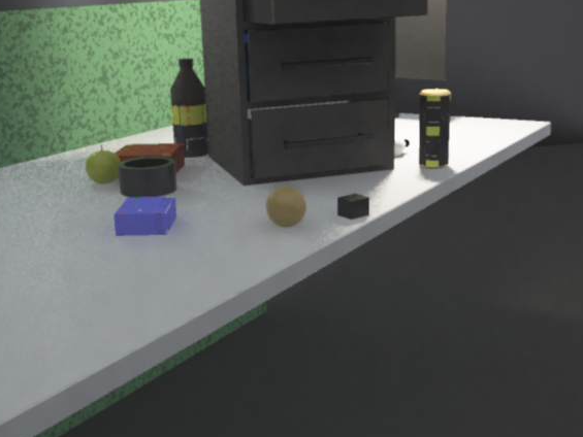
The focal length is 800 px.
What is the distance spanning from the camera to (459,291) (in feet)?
8.404

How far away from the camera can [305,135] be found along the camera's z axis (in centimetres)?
134.5

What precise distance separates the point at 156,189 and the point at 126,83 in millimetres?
603

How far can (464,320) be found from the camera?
7.700 feet

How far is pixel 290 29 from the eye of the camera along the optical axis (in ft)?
4.228

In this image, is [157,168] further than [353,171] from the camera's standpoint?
No

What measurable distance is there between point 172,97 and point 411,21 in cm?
59.2

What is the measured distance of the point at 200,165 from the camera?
4.958 ft

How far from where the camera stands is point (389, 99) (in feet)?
4.560

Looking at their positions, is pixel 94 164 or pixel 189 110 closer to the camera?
pixel 94 164

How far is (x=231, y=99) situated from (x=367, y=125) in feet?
0.779

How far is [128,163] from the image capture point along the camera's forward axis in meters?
1.338

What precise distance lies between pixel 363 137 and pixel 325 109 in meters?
0.079

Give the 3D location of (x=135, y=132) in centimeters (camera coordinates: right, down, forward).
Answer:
(-36.6, -20.3, 185.6)

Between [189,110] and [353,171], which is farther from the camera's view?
[189,110]

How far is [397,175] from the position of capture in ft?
4.537

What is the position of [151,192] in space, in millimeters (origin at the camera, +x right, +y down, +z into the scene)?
(-228, -43, 1288)
